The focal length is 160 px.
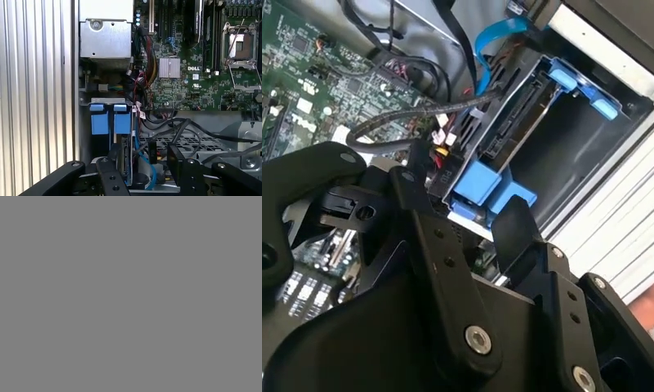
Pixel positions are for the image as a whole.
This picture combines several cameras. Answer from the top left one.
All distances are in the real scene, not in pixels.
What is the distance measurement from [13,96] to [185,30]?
0.394 metres

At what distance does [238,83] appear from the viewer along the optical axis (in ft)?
1.174

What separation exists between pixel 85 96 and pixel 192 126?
0.843 ft

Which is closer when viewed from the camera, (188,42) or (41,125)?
(188,42)

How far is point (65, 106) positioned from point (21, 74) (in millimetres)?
117

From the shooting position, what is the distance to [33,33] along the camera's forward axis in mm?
350

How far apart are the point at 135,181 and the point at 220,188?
6.04 inches

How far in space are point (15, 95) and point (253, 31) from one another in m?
0.541

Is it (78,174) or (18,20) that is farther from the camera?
(18,20)

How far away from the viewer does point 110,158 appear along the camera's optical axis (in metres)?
0.122

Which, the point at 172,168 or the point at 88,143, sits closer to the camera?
the point at 172,168

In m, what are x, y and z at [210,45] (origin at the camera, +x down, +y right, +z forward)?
(-0.112, 0.162, 0.326)

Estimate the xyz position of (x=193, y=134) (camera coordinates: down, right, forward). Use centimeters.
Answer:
(7.8, 14.3, 37.0)

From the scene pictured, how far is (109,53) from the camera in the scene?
0.199 meters

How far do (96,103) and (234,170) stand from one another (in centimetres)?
16.0

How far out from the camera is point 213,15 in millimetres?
325

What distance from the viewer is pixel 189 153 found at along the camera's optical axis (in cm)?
28.0

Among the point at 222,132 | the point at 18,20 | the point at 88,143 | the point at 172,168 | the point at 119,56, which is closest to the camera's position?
the point at 172,168

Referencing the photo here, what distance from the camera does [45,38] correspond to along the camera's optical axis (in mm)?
353

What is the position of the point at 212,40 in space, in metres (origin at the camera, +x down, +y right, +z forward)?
(-0.121, 0.163, 0.323)

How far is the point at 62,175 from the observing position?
0.098 meters

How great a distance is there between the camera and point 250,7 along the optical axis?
34.6cm

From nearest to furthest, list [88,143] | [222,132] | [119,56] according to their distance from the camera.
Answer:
[119,56] < [88,143] < [222,132]
